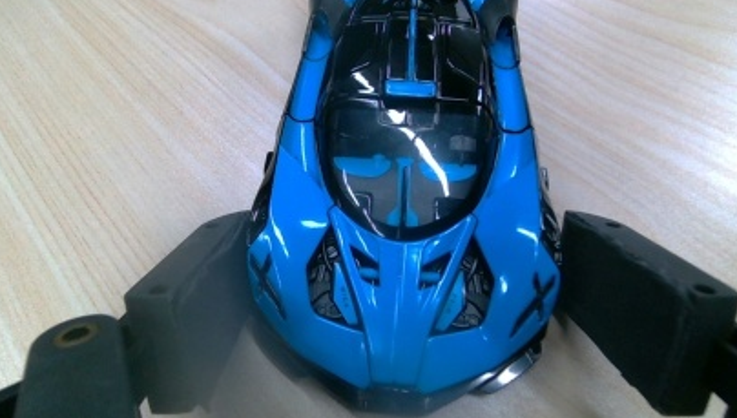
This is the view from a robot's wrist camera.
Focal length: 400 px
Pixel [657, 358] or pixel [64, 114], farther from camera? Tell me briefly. Pixel [64, 114] is further away.
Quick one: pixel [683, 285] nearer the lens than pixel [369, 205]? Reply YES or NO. YES
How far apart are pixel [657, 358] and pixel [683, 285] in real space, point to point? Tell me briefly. 1.3 cm
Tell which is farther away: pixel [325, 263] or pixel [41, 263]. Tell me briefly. Looks like pixel [41, 263].
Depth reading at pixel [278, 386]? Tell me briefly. The camera is 9.3 cm from pixel [278, 386].
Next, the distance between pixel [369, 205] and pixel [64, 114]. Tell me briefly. That's roughly 12.1 cm.
